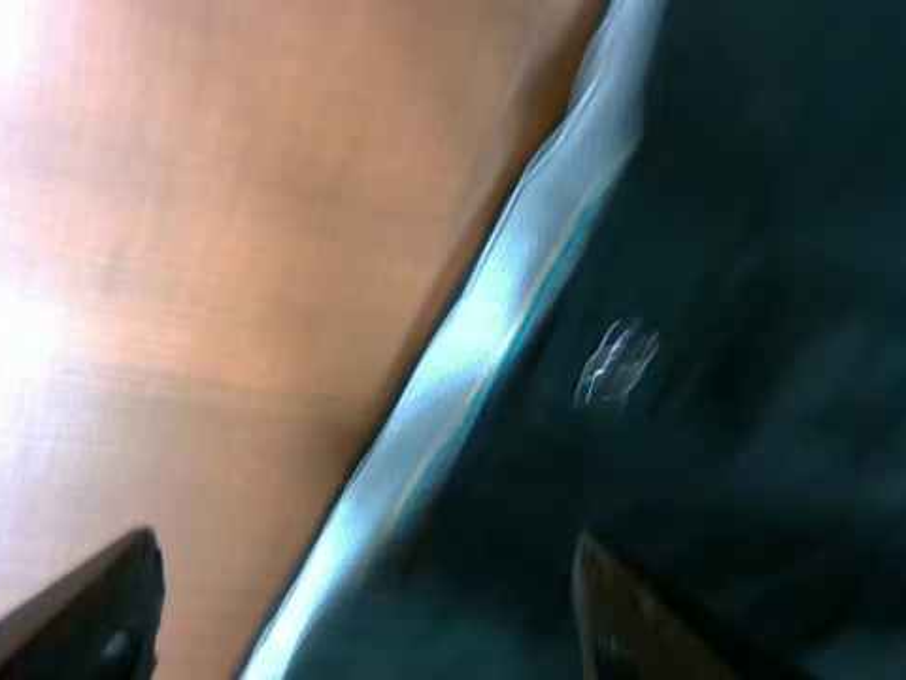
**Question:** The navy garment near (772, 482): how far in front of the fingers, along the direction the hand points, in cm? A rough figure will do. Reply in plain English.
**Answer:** Approx. 9cm.

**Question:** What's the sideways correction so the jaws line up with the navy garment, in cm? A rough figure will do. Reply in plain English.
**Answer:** Roughly 13cm to the right.

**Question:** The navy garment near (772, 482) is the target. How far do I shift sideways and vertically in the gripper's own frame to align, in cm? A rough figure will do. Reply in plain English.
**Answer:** Go 13cm to the right and 6cm down.

